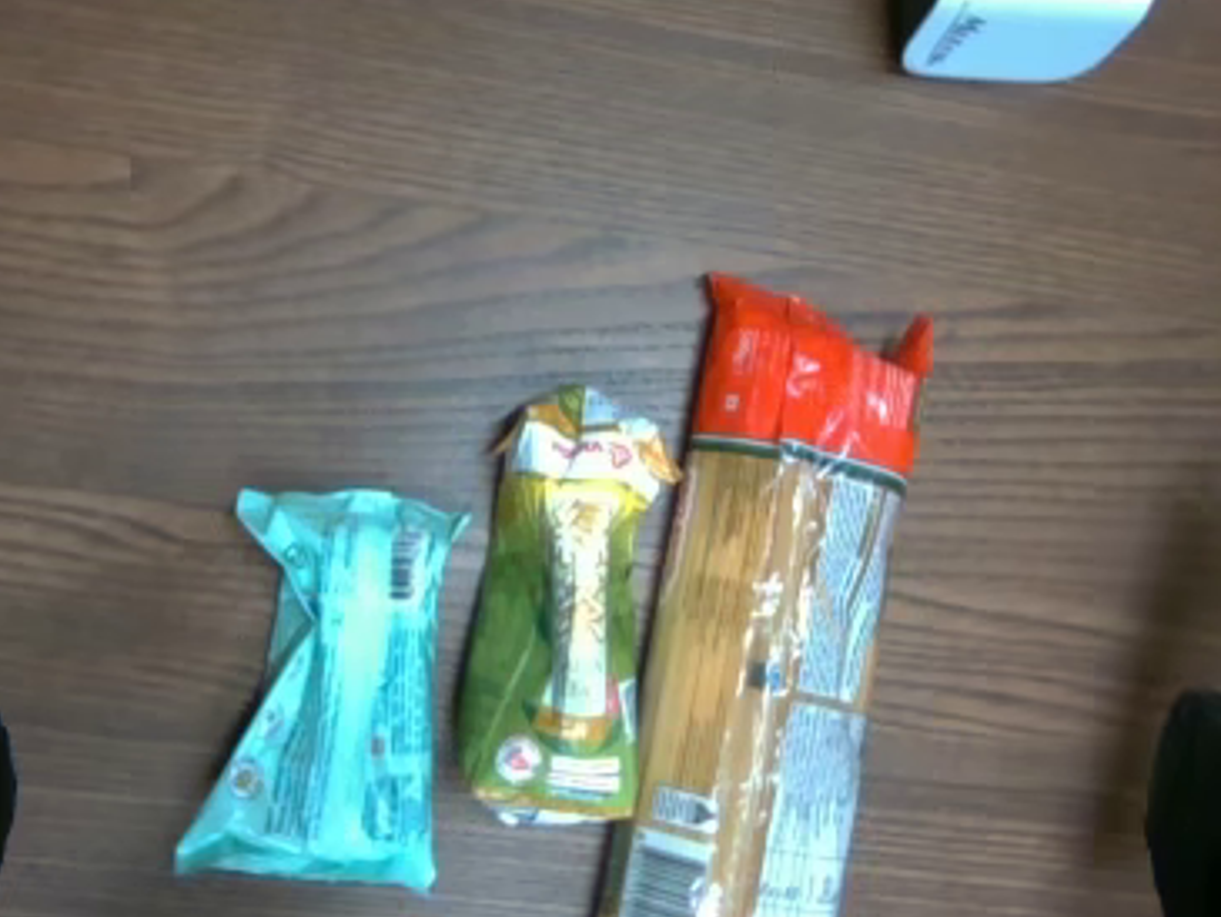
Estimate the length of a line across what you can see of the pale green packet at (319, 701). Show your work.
Actual size ~ 12.3 cm
Edge pixels: (303, 880), (339, 493)
Size in pixels = sqrt((339 - 303)**2 + (880 - 493)**2) = 389 px
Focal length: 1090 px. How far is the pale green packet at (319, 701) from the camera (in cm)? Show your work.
Depth = focal length * actual size / size in pixels = 1090 * 12.3 / 389 = 34.5 cm
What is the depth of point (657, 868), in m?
0.35
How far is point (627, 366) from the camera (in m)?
0.42
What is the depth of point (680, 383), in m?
0.42
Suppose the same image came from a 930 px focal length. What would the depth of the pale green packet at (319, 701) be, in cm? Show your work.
Depth = focal length * actual size / size in pixels = 930 * 12.3 / 389 = 29.4 cm
